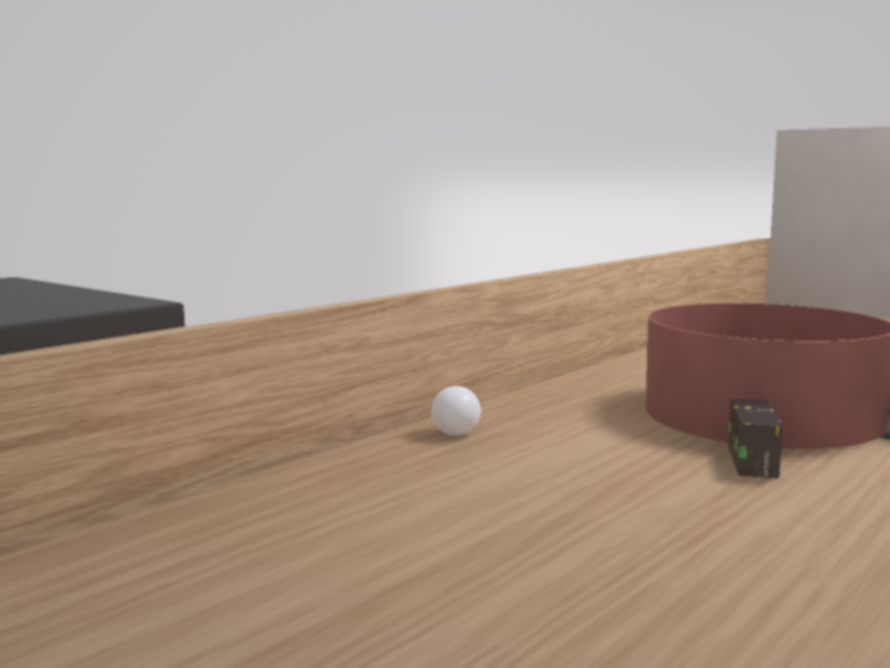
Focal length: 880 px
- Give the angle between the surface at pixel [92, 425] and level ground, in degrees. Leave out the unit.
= 90
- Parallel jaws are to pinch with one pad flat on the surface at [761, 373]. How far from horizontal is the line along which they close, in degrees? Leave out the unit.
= 0
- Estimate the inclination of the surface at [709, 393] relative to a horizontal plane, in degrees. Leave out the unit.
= 89
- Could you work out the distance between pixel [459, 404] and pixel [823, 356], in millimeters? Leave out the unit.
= 343
